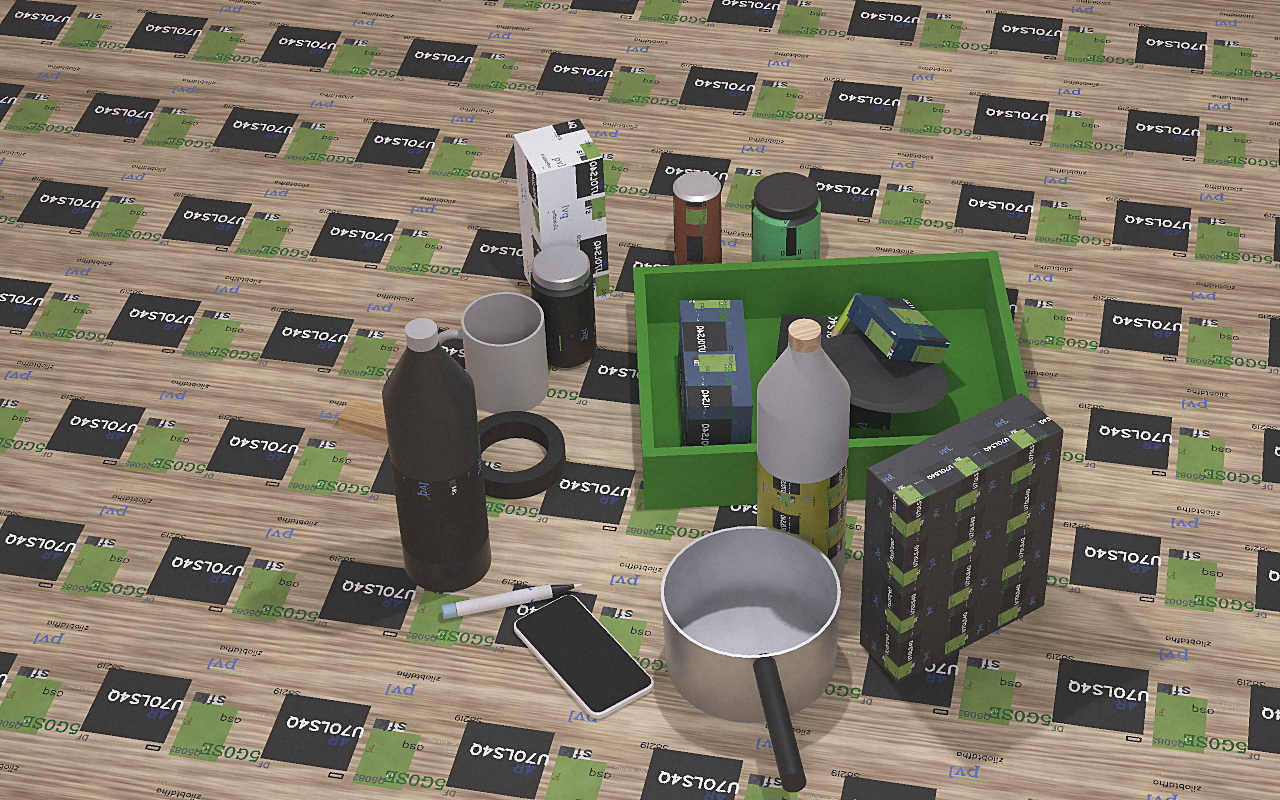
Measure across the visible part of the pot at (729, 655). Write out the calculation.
Real size ≈ 16.1 cm
Edges: (665, 651), (835, 663)
Size in pixels = √((835 − 665)² + (663 − 651)²) = 170 px
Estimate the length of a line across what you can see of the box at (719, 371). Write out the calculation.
Real size ≈ 7.2 cm
Edges: (678, 374), (748, 370)
Size in pixels = √((748 − 678)² + (374 − 370)²) = 70 px
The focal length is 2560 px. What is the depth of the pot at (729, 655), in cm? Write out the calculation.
Distance from the camera = focal length × real size / size in pixels = 2560 × 16.1 / 170 = 242.4 cm
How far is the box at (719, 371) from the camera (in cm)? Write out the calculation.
Distance from the camera = focal length × real size / size in pixels = 2560 × 7.2 / 70 = 263.3 cm
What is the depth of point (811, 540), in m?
2.491
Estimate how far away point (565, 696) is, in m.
2.455
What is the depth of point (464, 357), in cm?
282.0
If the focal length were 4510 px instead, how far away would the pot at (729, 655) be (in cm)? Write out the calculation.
Distance from the camera = focal length × real size / size in pixels = 4510 × 16.1 / 170 = 427.1 cm
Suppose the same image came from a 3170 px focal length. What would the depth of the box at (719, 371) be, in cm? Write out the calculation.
Distance from the camera = focal length × real size / size in pixels = 3170 × 7.2 / 70 = 326.1 cm
